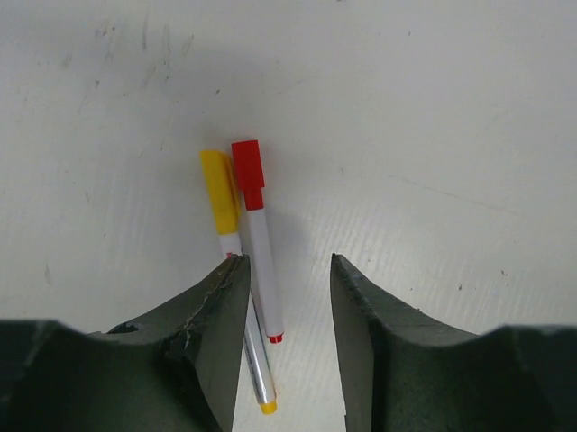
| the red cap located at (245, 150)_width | 13 mm |
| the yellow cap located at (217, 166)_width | 14 mm |
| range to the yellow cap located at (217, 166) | 167 mm |
